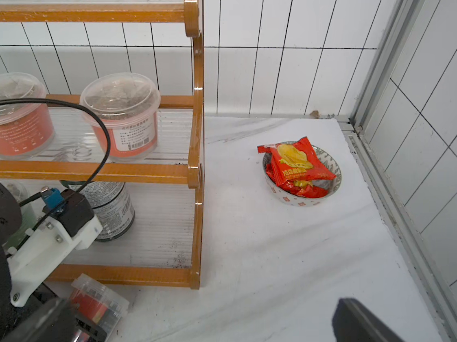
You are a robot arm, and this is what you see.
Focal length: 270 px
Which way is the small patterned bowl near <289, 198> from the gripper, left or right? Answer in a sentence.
Relative to the end effector, the small patterned bowl near <289, 198> falls on the right.
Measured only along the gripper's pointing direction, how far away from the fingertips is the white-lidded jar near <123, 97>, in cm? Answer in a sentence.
Along where the gripper points, the separation between its tips and the white-lidded jar near <123, 97> is 20.4 centimeters.
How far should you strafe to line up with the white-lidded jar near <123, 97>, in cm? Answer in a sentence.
For the fingers to line up with the white-lidded jar near <123, 97>, the hand should shift 8.3 centimeters left.
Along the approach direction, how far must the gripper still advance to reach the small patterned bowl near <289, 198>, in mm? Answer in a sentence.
Only counting the approach direction, the small patterned bowl near <289, 198> is forward of the fingertip plane by 273 millimeters.
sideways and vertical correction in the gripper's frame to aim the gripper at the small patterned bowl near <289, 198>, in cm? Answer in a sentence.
To center the small patterned bowl near <289, 198> on the tool axis, the gripper moves 12.2 centimeters right and 14.3 centimeters down.
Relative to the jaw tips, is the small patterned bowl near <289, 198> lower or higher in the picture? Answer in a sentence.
The small patterned bowl near <289, 198> is higher in the picture.
